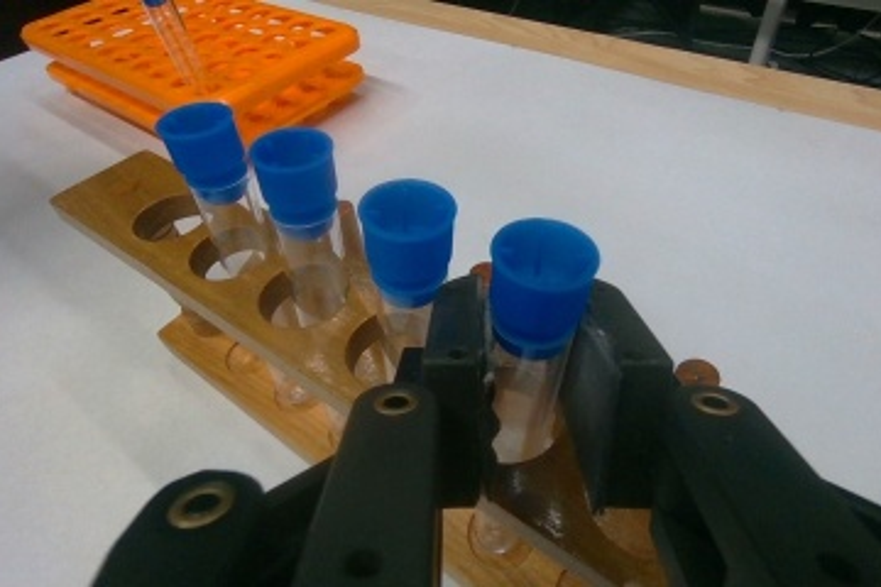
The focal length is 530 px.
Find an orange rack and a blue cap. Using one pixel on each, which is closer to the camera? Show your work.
Orange rack: pixel (272, 50), depth ≈ 33.4 cm
Blue cap: pixel (409, 209), depth ≈ 7.8 cm
Compare the depths: 7.8 < 33.4
Answer: blue cap
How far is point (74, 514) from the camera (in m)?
0.187
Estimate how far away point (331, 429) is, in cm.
18.4
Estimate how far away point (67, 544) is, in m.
0.180
